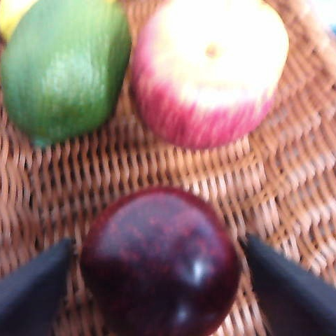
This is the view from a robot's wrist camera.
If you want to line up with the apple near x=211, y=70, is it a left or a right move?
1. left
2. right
2
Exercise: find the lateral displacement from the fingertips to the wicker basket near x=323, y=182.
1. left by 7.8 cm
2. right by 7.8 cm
2
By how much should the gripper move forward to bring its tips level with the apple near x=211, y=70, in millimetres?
28 mm
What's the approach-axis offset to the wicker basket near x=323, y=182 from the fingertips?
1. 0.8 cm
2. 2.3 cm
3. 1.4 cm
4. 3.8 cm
4
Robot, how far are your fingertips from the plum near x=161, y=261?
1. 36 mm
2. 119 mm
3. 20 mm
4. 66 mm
3
